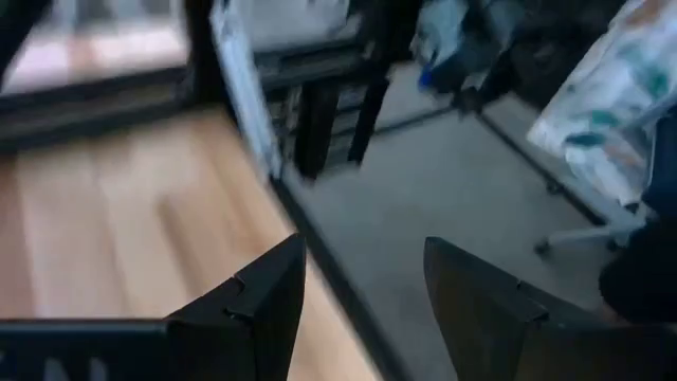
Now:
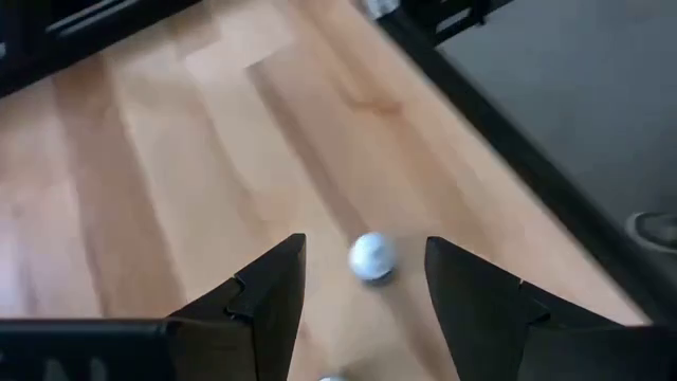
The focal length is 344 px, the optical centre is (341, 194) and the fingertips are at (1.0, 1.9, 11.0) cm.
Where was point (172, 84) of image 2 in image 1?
[82, 195]
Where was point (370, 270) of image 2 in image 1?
out of view
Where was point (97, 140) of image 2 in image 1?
out of view
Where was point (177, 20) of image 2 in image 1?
[99, 143]
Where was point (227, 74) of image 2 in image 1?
[135, 197]
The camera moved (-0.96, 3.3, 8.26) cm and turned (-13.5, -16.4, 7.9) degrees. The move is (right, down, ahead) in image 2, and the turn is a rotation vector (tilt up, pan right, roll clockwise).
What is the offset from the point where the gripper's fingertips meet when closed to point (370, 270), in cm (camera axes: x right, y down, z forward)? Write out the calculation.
Same point in image 1: out of view, so can't triangulate
Depth ≈ 13.5 cm
Right of the camera = (x - centre x) · depth / focal length = (370 - 341) · 13.5 / 344 = 1.1 cm
Down from the camera = (y - centre y) · depth / focal length = (270 - 194) · 13.5 / 344 = 3.0 cm
Offset = (right, down, depth) - fingertips = (1.1, 3.0, 13.5) - (1.0, 1.9, 11.0) = (0.1, 1.1, 2.5) cm
Between the fingers? no
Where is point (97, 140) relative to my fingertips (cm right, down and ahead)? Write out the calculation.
Same point in image 1: out of view, so can't triangulate
Depth ≈ 22.9 cm
Right of the camera ≈ -16.4 cm
Down from the camera ≈ -3.6 cm
Offset = (right, down, depth) - fingertips = (-16.4, -3.6, 22.9) - (1.0, 1.9, 11.0) = (-17.4, -5.5, 11.9) cm
Between the fingers? no
